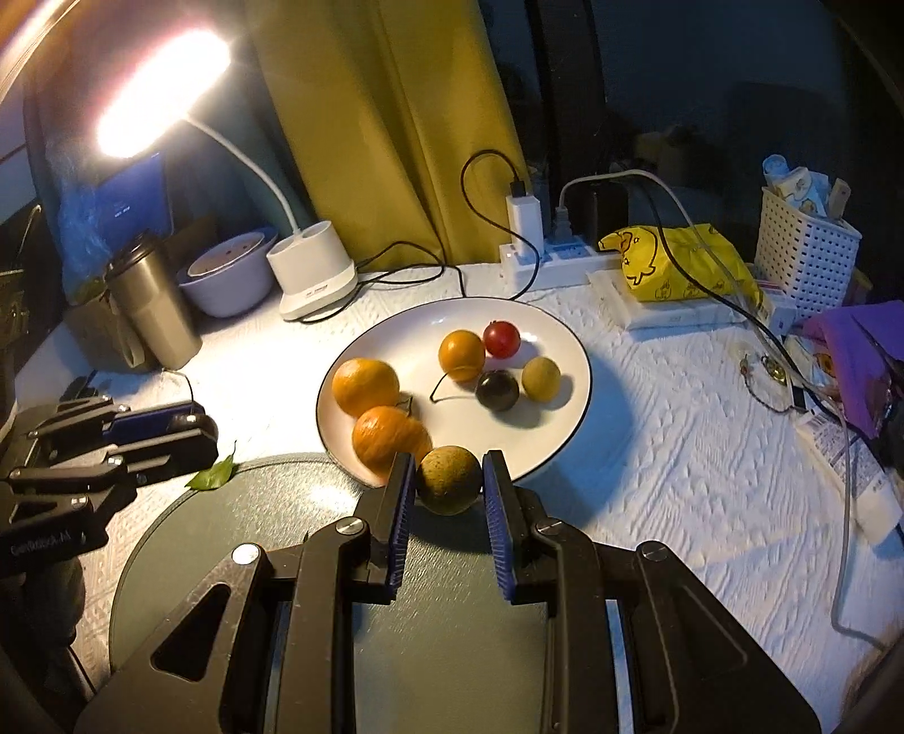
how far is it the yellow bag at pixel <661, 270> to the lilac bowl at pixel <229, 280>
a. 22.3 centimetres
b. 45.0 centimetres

b

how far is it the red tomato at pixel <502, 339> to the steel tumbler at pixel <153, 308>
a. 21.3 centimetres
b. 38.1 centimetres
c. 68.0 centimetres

b

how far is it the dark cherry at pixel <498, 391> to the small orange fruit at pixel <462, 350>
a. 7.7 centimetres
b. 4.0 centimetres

b

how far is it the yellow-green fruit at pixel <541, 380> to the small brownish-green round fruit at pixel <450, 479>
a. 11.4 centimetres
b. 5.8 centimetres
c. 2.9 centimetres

a

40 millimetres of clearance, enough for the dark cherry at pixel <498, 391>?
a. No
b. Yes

b

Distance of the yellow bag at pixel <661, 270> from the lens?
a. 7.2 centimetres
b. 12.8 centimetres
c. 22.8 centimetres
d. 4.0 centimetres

c

